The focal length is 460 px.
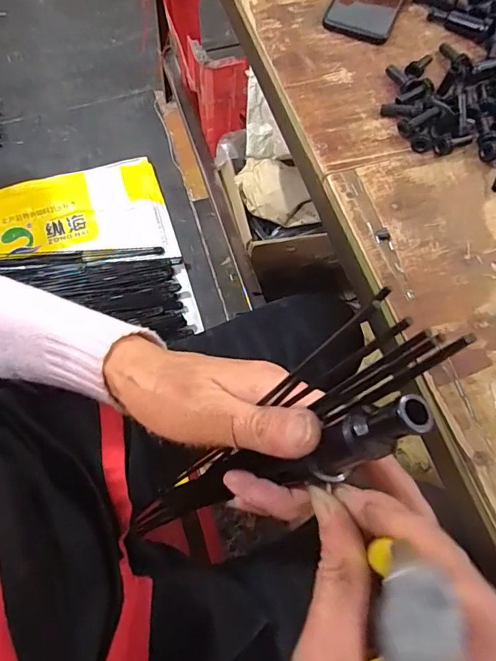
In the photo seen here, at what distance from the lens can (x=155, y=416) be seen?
0.231 metres

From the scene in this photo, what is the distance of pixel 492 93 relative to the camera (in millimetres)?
444

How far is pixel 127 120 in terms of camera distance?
127.5 cm

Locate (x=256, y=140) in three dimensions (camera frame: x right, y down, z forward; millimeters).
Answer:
(13, -347, 781)

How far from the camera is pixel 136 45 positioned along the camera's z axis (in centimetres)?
130.9

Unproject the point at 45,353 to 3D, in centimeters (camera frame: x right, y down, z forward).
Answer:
(-13.0, 1.2, 28.4)

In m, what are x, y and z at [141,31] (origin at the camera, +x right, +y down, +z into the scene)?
(-0.346, -0.972, 1.315)

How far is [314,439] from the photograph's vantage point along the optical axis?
0.194m

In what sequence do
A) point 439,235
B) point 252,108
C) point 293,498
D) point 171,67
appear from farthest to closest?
point 171,67, point 252,108, point 439,235, point 293,498

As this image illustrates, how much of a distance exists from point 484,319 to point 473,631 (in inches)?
11.09

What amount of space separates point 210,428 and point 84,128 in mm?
1317

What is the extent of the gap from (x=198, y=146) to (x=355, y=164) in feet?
2.654

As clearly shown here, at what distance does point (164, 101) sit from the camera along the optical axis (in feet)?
4.174

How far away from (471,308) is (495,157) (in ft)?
0.511

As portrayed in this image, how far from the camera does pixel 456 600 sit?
16.1 centimetres

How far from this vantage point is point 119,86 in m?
1.288

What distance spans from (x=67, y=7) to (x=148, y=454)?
1600 mm

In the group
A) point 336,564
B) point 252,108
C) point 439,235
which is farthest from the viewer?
point 252,108

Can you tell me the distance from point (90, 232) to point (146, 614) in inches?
37.08

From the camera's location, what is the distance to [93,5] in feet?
4.442

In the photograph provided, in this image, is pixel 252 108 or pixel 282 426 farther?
pixel 252 108

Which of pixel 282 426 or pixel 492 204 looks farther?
pixel 492 204

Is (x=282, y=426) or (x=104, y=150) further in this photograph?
(x=104, y=150)
